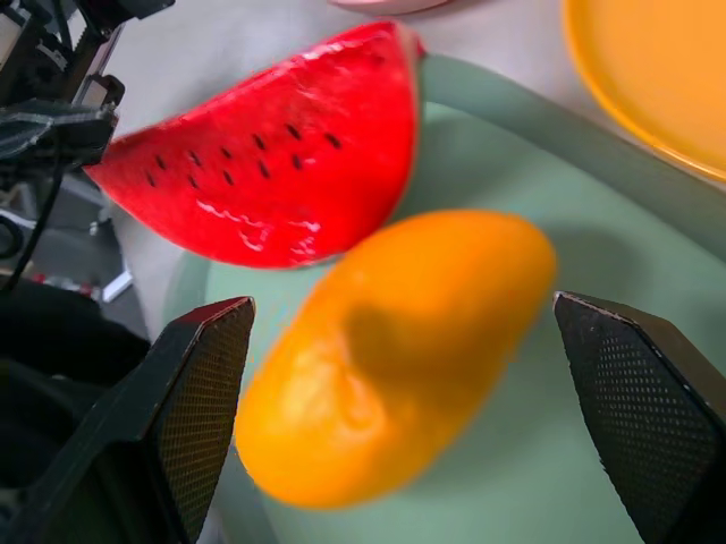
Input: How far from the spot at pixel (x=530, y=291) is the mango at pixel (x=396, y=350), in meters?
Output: Roughly 0.042 meters.
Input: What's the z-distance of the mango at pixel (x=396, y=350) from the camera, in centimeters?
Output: Roughly 11.6 centimeters.
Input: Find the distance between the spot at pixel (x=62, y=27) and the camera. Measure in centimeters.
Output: Roughly 20.0 centimeters.
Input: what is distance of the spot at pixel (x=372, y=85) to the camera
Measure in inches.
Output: Roughly 5.6 inches.
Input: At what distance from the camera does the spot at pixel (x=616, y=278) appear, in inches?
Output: Roughly 5.8 inches.
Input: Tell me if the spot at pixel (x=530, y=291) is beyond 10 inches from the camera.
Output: No.
